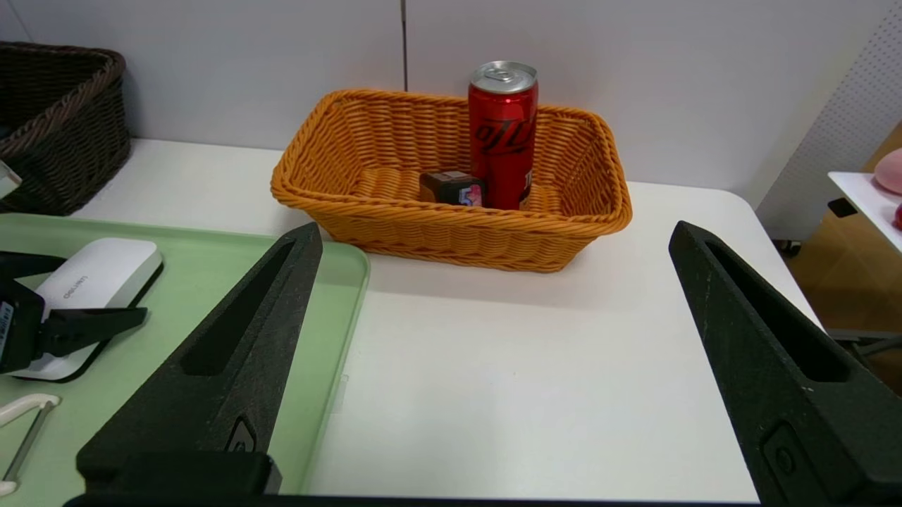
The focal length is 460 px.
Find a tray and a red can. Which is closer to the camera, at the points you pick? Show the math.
Tray: at (208, 258), depth ≈ 42.0 cm
Red can: at (502, 82), depth ≈ 35.5 cm
Depths: 35.5 < 42.0
Closer: red can
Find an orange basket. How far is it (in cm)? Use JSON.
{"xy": [377, 136], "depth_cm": 50.5}
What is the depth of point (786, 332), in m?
0.088
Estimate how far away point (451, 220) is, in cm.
34.8
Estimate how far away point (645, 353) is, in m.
0.371
